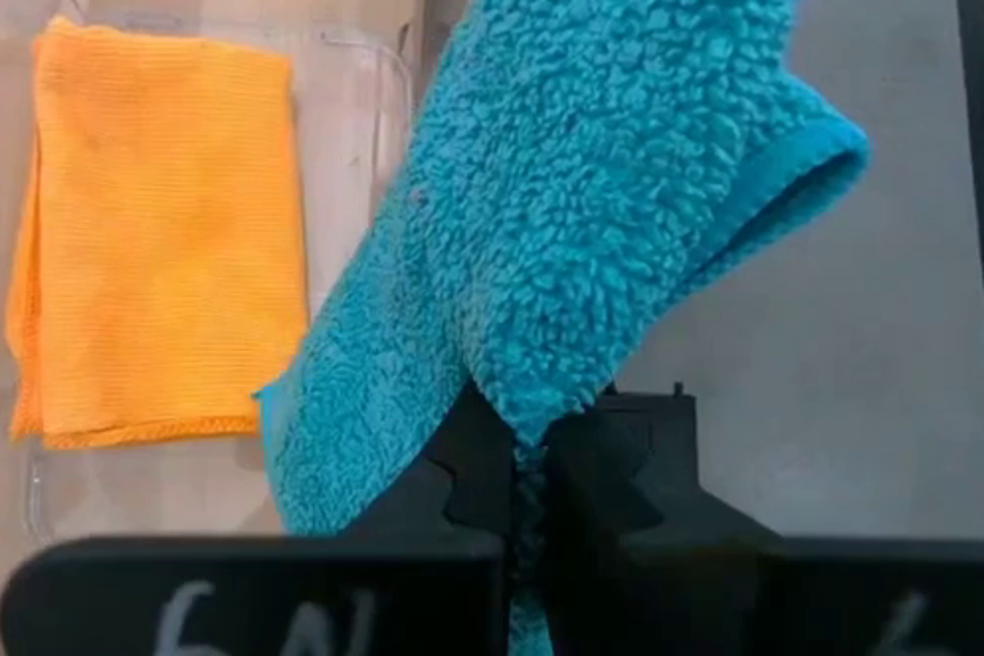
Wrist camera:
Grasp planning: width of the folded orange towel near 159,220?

103 millimetres.

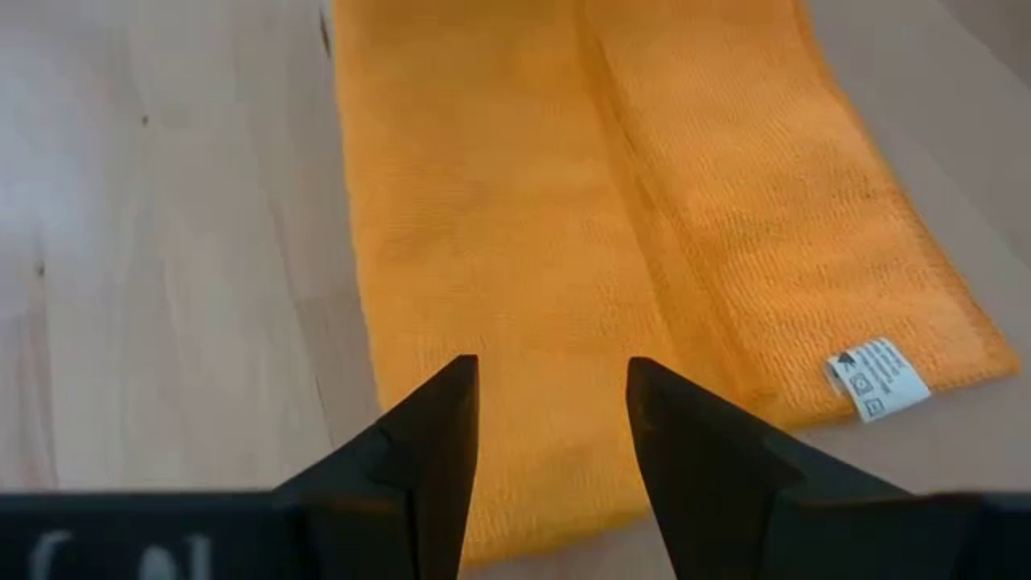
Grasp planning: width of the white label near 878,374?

23 millimetres.

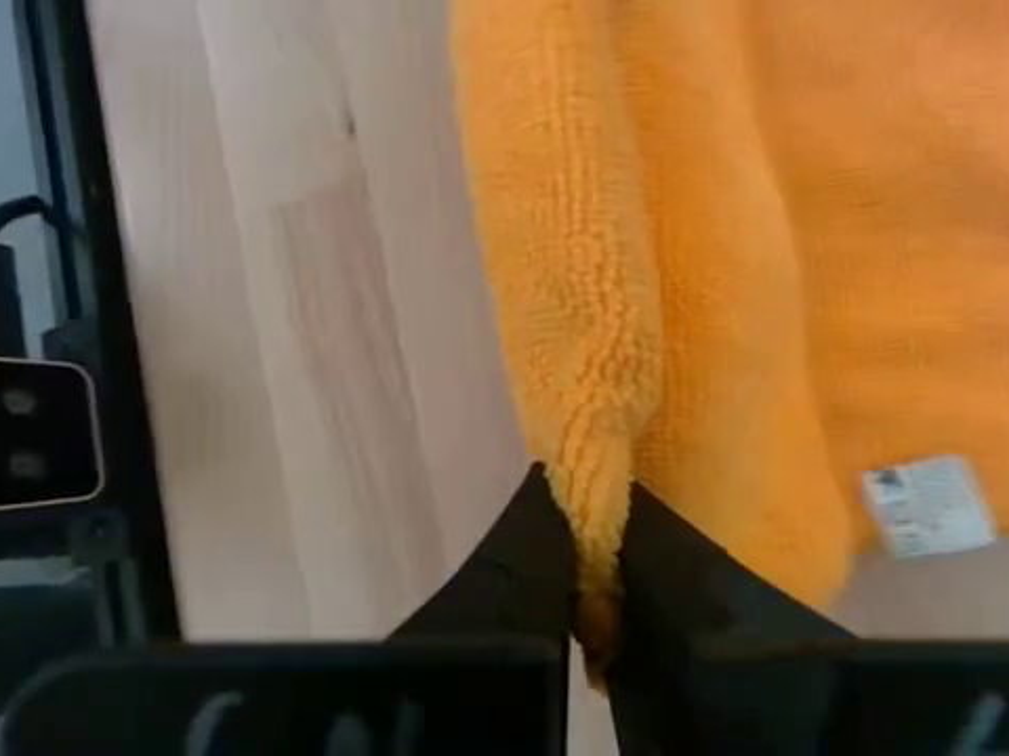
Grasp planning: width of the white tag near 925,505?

24 millimetres.

